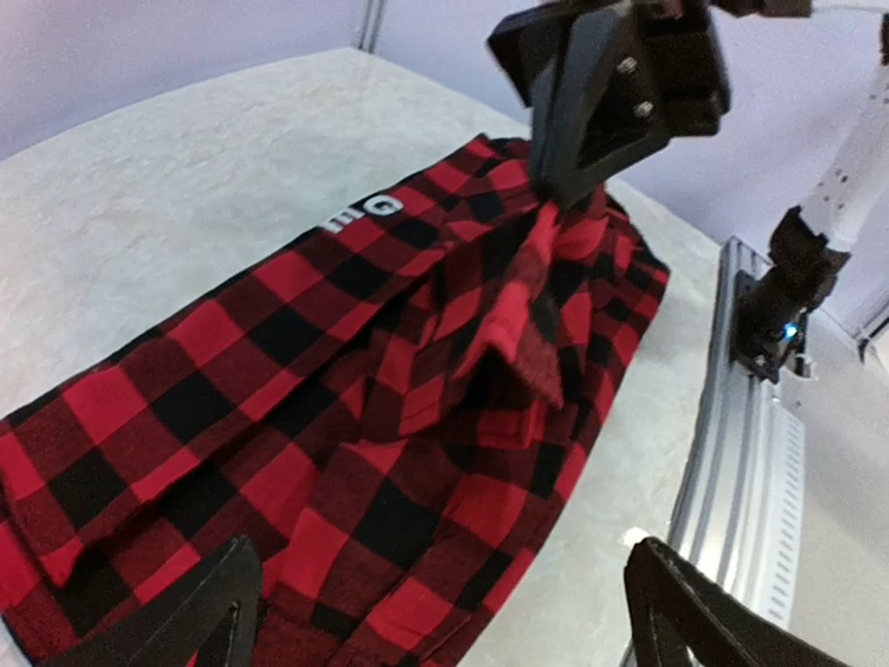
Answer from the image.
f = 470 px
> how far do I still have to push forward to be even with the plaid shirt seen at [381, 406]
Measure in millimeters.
174
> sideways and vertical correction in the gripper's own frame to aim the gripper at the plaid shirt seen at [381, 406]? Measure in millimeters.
left: 37 / down: 76
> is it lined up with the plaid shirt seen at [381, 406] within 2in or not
no
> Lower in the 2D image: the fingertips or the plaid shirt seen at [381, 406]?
the fingertips
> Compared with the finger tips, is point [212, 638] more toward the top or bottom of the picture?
bottom
